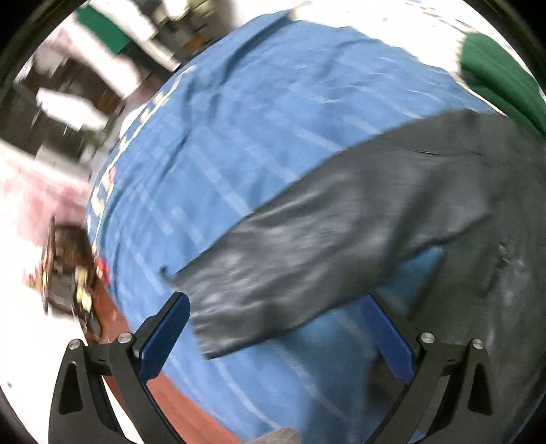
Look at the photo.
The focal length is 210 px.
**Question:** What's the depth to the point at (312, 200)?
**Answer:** Along the camera's viewing axis, the point at (312, 200) is 191 mm out.

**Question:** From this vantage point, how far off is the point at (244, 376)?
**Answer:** The estimated depth of the point at (244, 376) from the camera is 170 mm.

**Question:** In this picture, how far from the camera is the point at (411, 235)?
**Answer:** From the viewpoint of this photo, the point at (411, 235) is 152 mm away.

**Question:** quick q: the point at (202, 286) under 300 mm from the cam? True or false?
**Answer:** True.

